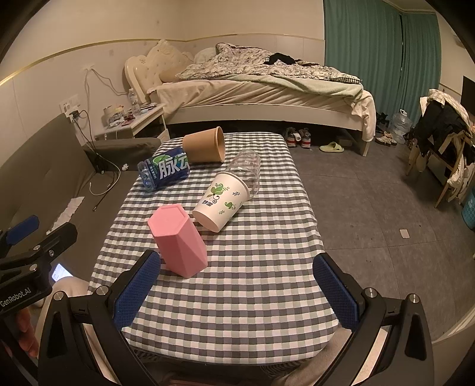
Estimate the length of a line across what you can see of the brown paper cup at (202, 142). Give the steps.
Actual span ≈ 7.9 cm
Opposite edges: (200, 131), (208, 163)
Apparent span = √((208 − 200)² + (163 − 131)²) = 33 px
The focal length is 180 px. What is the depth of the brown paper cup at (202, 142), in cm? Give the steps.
Distance from the camera = focal length × actual span ÷ apparent span = 180 × 7.9 ÷ 33 = 43.1 cm
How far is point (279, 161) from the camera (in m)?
0.44
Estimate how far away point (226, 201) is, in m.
0.28
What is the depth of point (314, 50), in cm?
188.0
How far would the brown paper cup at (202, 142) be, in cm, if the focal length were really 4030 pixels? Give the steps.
Distance from the camera = focal length × actual span ÷ apparent span = 4030 × 7.9 ÷ 33 = 964.8 cm
